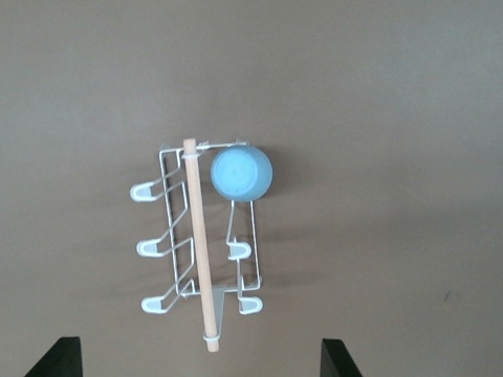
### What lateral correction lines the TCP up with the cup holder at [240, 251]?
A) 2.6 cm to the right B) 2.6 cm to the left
A) 2.6 cm to the right

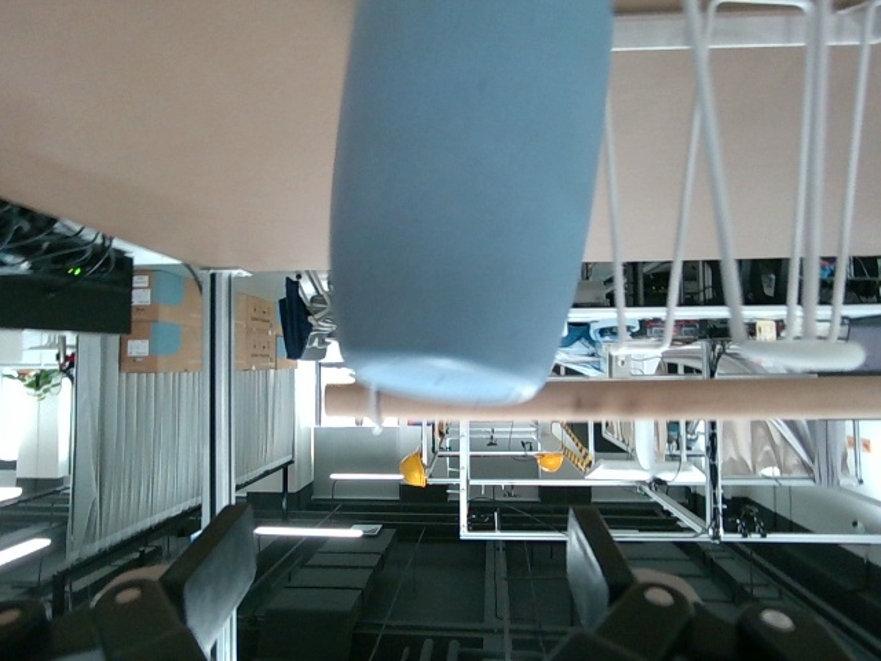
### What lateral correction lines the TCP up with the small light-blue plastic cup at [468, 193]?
1.6 cm to the right.

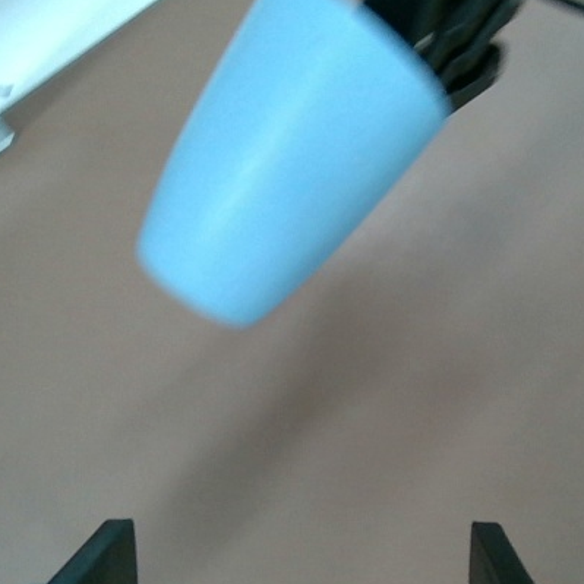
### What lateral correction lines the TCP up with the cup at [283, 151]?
1.9 cm to the left.

